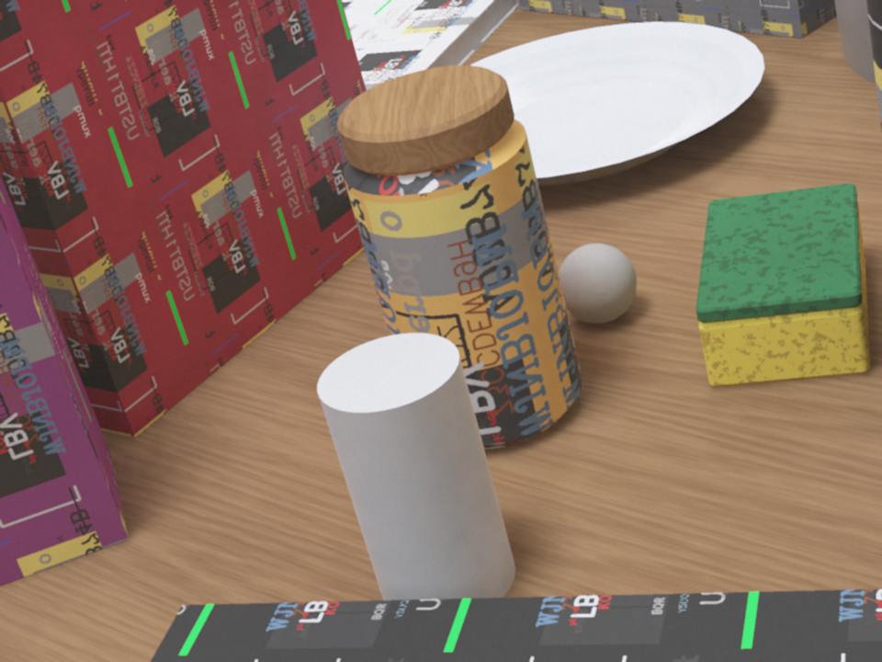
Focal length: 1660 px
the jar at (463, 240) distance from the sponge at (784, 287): 5 inches.
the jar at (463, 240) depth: 21 inches.
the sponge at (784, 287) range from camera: 23 inches.
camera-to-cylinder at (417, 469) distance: 19 inches.
